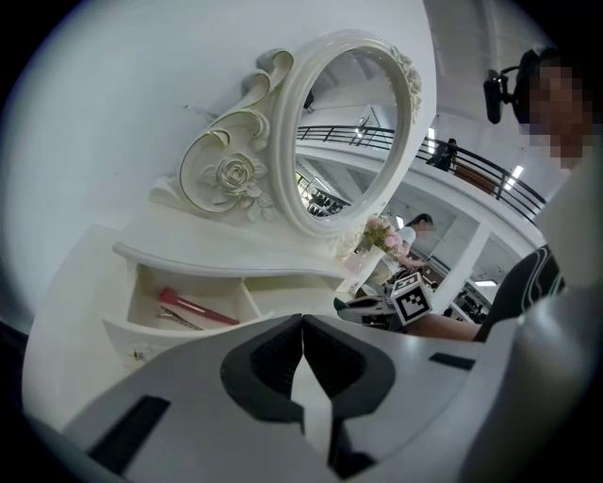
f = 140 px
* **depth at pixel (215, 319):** 17 cm
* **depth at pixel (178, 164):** 16 cm
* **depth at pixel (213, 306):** 19 cm
